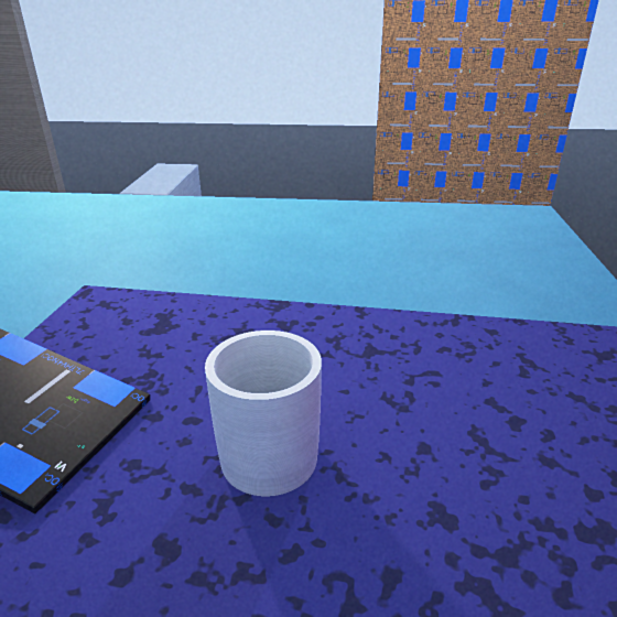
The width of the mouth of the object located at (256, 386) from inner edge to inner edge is 5 cm.
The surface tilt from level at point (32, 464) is 10°.
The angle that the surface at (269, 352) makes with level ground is 90°.
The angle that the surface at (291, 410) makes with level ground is 90°.
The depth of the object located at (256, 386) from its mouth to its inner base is 6 cm.
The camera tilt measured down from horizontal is 30°.
